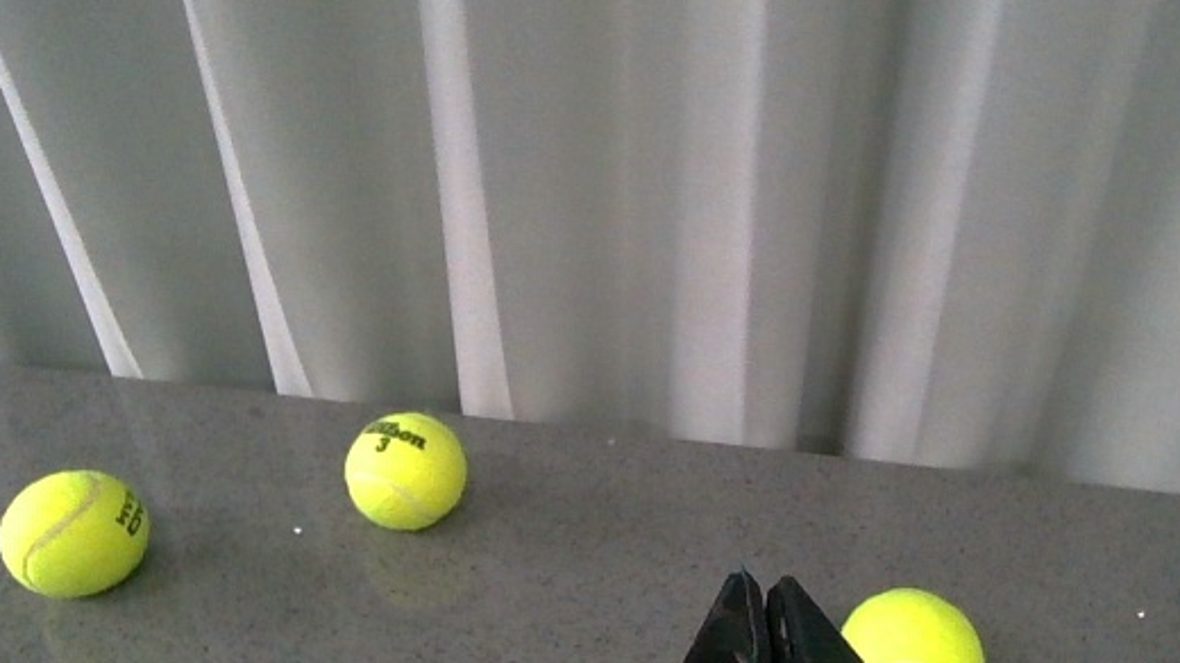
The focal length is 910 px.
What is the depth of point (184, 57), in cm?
54.3
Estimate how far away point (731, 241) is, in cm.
54.4
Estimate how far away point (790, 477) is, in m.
0.609
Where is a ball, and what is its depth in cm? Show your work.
Position in the image: (73, 532)
Edge pixels: (73, 471), (73, 596)
Size in the image = 596 - 471 = 125 px
Actual size ≈ 6.6 cm
Depth = focal length * actual size / size in the image = 910 * 6.6 / 125 = 48.0 cm
